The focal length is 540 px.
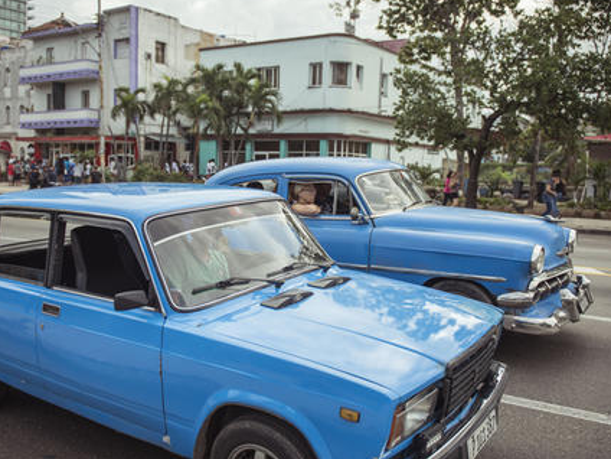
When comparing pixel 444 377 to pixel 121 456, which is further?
pixel 121 456

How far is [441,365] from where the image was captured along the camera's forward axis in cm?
258

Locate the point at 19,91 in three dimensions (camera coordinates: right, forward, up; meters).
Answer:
(-26.85, 49.78, 12.91)

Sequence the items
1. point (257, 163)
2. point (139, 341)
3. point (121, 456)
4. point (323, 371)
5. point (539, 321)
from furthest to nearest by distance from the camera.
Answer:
point (257, 163) > point (539, 321) > point (121, 456) > point (139, 341) > point (323, 371)

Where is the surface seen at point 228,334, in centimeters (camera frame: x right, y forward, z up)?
(-38, 264, -51)

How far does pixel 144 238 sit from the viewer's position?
3.01 metres

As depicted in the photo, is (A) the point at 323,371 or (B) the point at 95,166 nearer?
(A) the point at 323,371

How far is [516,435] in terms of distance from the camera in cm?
378

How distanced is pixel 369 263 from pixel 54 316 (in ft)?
10.8

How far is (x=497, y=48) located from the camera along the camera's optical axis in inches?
734

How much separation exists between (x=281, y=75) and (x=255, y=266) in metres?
36.2

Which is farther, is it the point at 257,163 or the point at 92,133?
the point at 92,133

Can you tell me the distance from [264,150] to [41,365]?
117 feet

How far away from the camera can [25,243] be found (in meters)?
4.27

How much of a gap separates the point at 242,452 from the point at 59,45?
4989cm

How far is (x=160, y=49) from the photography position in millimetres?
43041

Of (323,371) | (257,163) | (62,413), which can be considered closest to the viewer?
(323,371)

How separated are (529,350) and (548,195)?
33.7 feet

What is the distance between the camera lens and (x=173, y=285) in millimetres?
2961

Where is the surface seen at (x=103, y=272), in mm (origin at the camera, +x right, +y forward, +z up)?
(-1325, 3480, -278)

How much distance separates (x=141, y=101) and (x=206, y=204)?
123 feet

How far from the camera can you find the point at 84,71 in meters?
42.3

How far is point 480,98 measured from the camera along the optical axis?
765 inches
